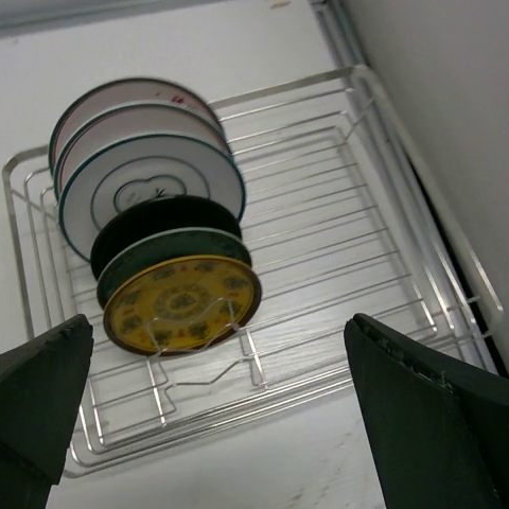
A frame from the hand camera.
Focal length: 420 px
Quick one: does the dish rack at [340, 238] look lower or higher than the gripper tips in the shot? higher
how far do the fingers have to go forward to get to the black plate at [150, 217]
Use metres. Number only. 0.184
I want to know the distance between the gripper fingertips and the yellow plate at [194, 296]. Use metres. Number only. 0.242
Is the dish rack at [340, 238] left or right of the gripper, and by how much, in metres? 0.145 to the right
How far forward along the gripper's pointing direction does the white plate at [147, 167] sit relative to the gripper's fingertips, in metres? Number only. 0.229
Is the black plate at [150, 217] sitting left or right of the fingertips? left
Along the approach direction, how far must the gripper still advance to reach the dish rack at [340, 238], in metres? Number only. 0.266
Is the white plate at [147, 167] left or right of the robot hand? left
